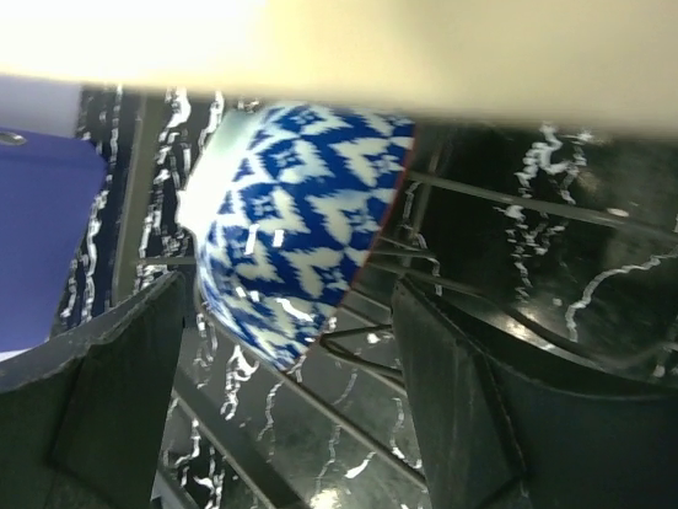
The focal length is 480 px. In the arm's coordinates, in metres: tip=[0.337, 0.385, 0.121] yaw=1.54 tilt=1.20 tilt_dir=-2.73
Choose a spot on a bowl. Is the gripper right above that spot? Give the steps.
Bowl: pixel (289, 194)
Spot straight below the gripper: (284, 286)
Gap right in the picture ≈ 0.012 m
Gap up in the picture ≈ 0.026 m
Picture right, in the arm's axes = (cos(yaw), sin(yaw)) = (cos(1.54), sin(1.54)) = (0.031, 1.000)
Picture up, in the arm's axes = (-sin(yaw), cos(yaw)) = (-1.000, 0.031)
Move = gap right × picture right + gap up × picture up = 0.012 × (0.031, 1.000) + 0.026 × (-1.000, 0.031) = (-0.026, 0.013) m
Goal = tip + move = (0.337, 0.385) + (-0.026, 0.013) = (0.311, 0.398) m
Distance to move = √((-0.026)² + 0.013²) = 0.029 m
Lined up (within 0.02 m)? 0.029 ≥ 0.02, so no
